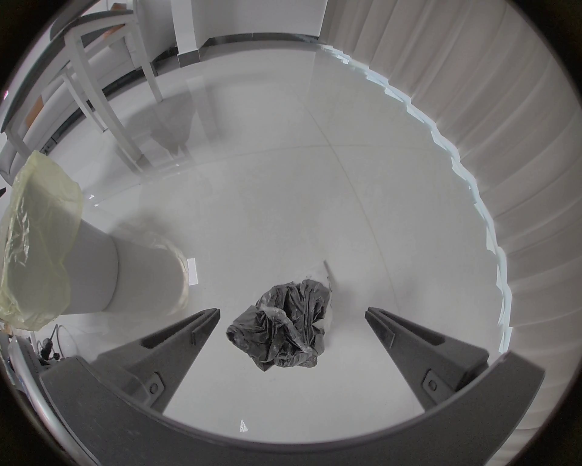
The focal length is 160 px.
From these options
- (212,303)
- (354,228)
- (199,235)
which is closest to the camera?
(212,303)

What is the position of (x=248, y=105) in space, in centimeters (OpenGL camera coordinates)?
(-13.5, 40.8, -40.7)

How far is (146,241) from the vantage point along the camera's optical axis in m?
0.242

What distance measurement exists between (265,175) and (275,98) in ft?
1.178

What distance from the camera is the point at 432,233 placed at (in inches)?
12.83

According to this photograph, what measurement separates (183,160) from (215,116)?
188 millimetres

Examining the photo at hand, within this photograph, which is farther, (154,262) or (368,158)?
(368,158)

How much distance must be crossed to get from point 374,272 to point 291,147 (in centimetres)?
33.5

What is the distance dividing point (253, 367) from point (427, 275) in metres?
0.402

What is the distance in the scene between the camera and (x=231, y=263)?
0.826 feet

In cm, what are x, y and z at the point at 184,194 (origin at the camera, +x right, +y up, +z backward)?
(-22.1, 8.1, -28.4)

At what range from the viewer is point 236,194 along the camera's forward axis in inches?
11.61

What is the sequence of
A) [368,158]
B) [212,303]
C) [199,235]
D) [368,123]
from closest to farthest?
1. [212,303]
2. [199,235]
3. [368,158]
4. [368,123]

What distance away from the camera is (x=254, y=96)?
430mm

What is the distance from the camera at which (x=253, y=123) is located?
374 mm

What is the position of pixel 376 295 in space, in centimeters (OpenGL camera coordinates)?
(16.1, -11.5, -26.0)

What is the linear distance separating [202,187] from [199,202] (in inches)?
1.33

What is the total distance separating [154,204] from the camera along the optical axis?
0.879ft

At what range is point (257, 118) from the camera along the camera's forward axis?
384 millimetres

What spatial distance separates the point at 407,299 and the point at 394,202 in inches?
8.83

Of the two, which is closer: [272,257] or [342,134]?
[272,257]

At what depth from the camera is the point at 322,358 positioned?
0.216m

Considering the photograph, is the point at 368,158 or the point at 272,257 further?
the point at 368,158
